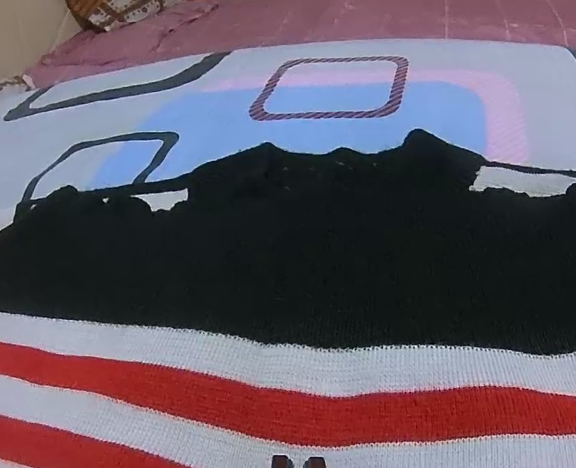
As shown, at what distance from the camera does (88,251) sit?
25.9 centimetres

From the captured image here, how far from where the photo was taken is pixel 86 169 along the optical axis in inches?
14.52

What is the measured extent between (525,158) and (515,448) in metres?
0.19

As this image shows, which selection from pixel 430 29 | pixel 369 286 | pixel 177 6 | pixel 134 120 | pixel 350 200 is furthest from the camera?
pixel 177 6

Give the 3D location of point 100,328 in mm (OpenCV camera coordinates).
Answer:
(-78, 37, 209)

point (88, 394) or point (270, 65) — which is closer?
point (88, 394)

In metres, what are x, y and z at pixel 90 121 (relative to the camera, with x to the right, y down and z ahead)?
(-0.172, -0.105, 0.442)

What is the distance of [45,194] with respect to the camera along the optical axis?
0.36 m

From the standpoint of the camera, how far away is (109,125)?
42.4 cm

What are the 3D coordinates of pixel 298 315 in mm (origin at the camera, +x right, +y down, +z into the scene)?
(4, 30, 195)

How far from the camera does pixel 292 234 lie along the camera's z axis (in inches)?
9.70

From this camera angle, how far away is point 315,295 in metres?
0.20

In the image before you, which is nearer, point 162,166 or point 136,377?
point 136,377

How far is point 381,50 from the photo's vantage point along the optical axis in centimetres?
43.8

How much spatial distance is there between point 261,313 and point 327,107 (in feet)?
0.68

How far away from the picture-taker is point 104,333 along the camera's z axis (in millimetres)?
206

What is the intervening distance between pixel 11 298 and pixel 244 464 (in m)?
0.16

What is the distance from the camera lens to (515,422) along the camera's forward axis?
143 mm

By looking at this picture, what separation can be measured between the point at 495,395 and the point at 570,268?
0.07 metres

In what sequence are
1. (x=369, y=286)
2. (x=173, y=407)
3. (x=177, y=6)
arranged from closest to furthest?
(x=173, y=407) → (x=369, y=286) → (x=177, y=6)

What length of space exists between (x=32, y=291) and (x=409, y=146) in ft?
0.69

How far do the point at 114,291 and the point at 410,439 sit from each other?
0.15m

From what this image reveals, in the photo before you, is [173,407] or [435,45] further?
[435,45]
